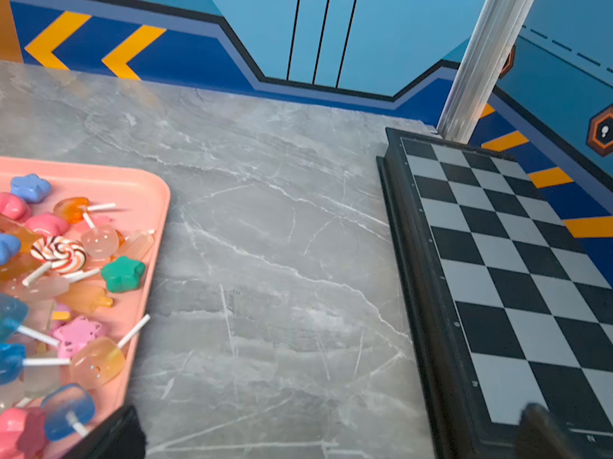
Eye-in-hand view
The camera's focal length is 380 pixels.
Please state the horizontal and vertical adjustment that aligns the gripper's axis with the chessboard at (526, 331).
right 12.2 centimeters, then down 8.1 centimeters
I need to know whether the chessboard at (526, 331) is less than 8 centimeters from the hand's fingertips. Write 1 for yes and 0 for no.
0
